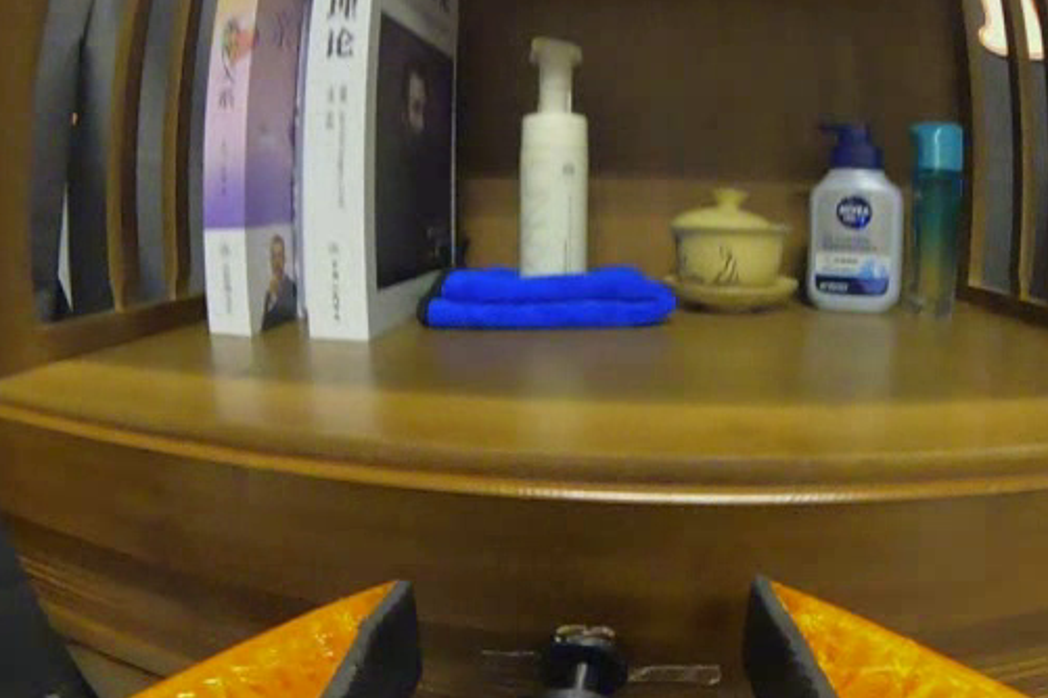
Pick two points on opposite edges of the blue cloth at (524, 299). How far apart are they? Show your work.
Physical size ~ 13.4 cm
Edge pixels: (427, 301), (674, 297)
Size in pixels = sqrt((674 - 427)**2 + (301 - 297)**2) = 247 px
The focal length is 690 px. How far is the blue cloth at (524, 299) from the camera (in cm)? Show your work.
Depth = focal length * physical size / size in pixels = 690 * 13.4 / 247 = 37.4 cm
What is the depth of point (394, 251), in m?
0.358
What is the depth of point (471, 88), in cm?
50.2
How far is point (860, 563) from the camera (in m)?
0.176
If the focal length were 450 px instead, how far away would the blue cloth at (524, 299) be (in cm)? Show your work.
Depth = focal length * physical size / size in pixels = 450 * 13.4 / 247 = 24.4 cm
